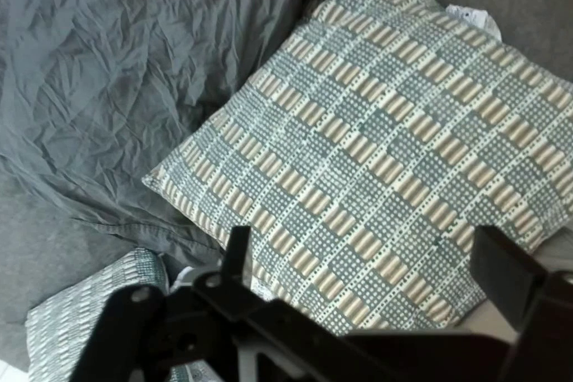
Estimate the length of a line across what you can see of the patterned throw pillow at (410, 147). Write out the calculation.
Physical span: about 40.6 cm
Edges: (270, 288), (511, 47)
Span in the image = sqrt((511 - 270)^2 + (288 - 47)^2) = 341 px
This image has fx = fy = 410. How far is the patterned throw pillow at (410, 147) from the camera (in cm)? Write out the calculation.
Depth = focal length * physical span / span in the image = 410 * 40.6 / 341 = 48.8 cm
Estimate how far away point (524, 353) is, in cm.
7.9
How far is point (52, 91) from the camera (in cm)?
61.7
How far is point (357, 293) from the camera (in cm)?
46.8
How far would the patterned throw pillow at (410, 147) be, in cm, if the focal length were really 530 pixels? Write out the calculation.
Depth = focal length * physical span / span in the image = 530 * 40.6 / 341 = 63.1 cm
